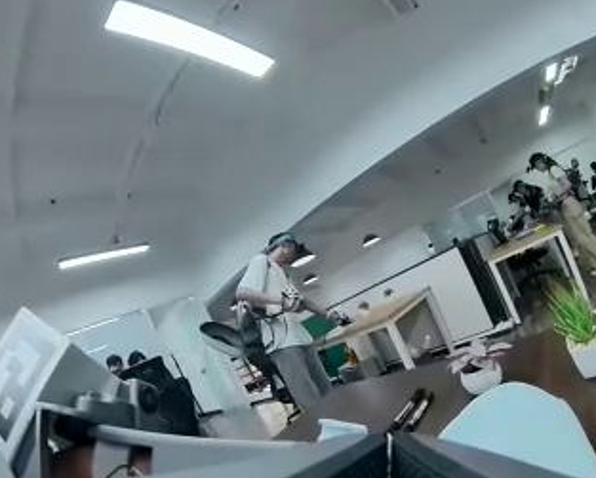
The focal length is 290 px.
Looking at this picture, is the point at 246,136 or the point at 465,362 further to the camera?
the point at 246,136

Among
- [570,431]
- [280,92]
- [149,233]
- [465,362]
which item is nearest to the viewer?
[570,431]

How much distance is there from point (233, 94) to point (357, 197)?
8.740ft

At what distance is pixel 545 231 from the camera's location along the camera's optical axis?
80.73 inches

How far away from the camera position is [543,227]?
2318 millimetres

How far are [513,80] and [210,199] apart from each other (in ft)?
14.39

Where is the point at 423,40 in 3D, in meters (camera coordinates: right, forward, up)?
(1.076, 2.437, 2.011)

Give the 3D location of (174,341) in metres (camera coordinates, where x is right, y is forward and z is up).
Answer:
(-2.572, 5.666, -1.951)

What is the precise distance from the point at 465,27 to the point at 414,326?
291.9 centimetres

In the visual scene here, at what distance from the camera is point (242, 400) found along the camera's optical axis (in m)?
4.88

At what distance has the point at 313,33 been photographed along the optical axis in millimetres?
2720

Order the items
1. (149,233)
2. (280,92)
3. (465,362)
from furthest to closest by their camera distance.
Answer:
(149,233), (280,92), (465,362)

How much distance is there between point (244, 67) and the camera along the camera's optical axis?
2117mm

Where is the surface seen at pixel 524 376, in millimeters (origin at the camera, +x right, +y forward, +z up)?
(310, 286, -190)

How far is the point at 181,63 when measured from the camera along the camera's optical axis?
104.70 inches

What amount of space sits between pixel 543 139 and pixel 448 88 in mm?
3050

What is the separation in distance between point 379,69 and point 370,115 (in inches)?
19.54

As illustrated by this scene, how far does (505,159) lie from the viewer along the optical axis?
388.2cm

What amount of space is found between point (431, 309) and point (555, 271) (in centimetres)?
223.5

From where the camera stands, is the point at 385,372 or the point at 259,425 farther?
the point at 259,425

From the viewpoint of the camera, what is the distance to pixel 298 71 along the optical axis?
316.0cm

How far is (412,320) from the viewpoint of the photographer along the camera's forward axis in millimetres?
2443

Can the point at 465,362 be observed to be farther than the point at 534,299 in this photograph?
No
